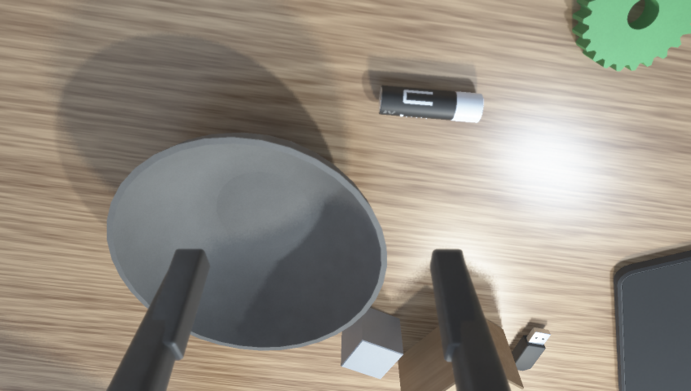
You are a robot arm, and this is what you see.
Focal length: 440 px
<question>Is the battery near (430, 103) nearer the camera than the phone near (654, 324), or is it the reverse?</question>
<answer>the battery</answer>
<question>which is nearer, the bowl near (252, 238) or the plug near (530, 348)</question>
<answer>It looks like the bowl is nearer.</answer>
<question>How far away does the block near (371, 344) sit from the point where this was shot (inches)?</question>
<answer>It's about 11.2 inches away.</answer>
